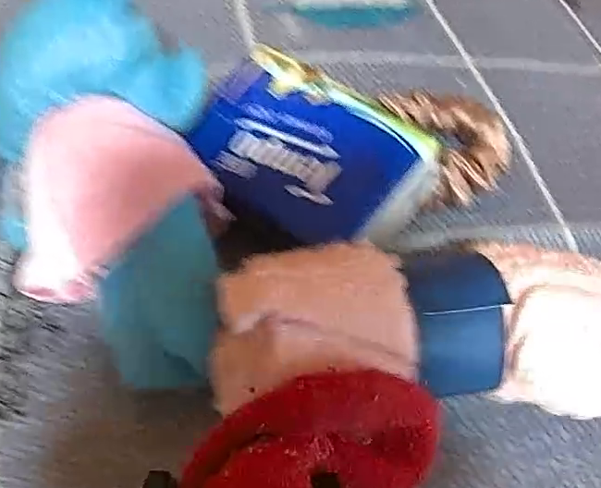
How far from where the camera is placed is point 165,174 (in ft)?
0.512

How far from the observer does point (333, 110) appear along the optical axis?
7.03 inches

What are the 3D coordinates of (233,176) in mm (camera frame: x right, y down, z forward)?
(-21, -21, 176)

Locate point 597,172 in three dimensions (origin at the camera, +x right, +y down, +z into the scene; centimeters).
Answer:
(13.6, -3.7, 23.4)

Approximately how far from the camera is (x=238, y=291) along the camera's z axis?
13.9cm

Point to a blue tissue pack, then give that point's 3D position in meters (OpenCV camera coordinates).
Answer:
[309, 153], at (0.003, -0.028, 0.174)

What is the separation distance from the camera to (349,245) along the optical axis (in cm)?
15.5

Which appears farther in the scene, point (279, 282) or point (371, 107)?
point (371, 107)

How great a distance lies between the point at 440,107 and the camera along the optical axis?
22.5 cm

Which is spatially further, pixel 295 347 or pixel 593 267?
pixel 593 267

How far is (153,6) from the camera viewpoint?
26.9cm

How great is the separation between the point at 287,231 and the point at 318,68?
0.111 metres

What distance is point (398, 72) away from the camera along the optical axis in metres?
0.254

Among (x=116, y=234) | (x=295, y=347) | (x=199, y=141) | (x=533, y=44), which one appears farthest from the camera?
(x=533, y=44)

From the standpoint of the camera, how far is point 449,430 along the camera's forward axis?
160 millimetres

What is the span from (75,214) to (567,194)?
0.191 metres

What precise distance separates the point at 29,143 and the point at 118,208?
0.156 feet

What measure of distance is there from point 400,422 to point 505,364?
1.60 inches
